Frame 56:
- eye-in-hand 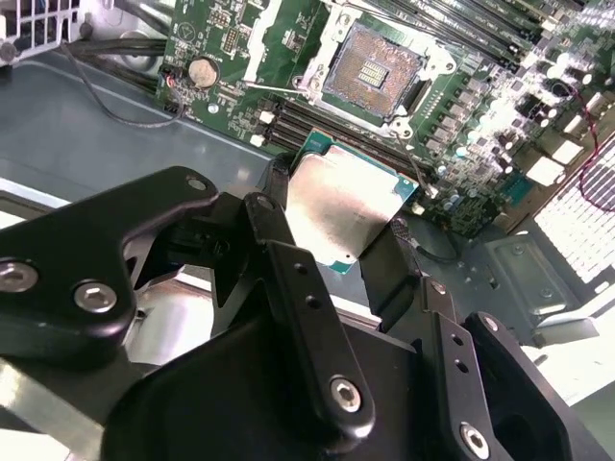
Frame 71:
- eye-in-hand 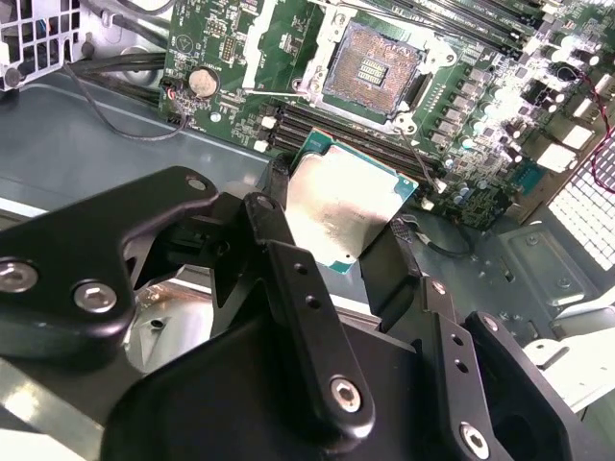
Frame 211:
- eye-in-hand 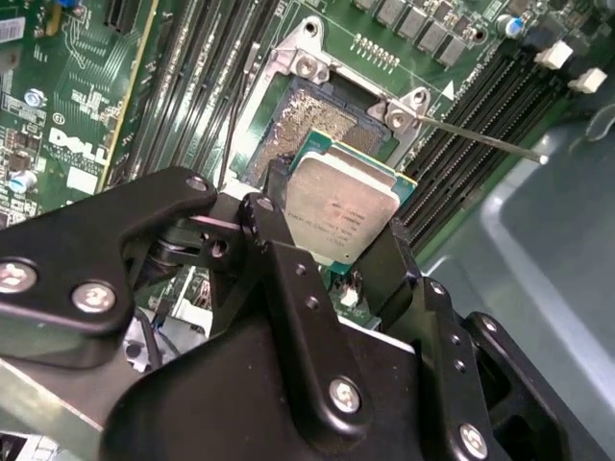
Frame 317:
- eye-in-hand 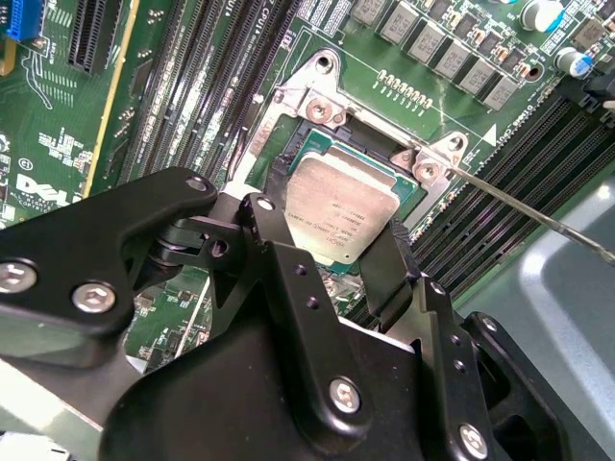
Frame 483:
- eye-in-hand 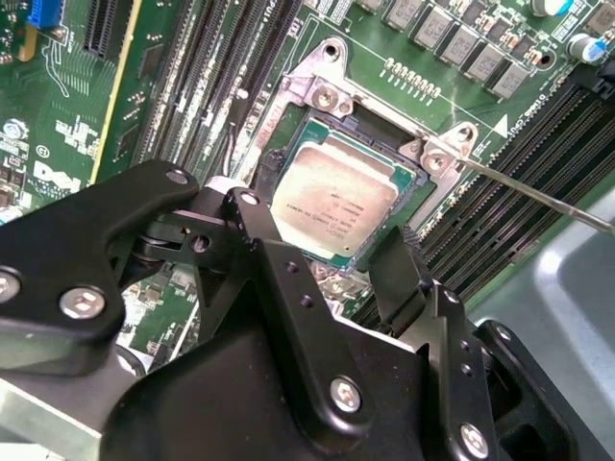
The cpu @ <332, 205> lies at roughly 0.148 metres from the camera.
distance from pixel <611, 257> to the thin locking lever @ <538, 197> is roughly 0.068 metres
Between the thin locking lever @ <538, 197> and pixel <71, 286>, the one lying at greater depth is the thin locking lever @ <538, 197>.
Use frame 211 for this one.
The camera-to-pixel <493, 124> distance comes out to 0.173 metres.
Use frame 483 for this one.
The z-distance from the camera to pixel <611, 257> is 0.141 metres.
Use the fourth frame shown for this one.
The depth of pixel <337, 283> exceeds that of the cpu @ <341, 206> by 0.032 metres.
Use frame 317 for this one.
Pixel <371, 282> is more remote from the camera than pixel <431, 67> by 0.025 metres.
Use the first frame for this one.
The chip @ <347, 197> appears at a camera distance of 0.146 metres.
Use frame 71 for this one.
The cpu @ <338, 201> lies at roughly 0.147 metres from the camera.
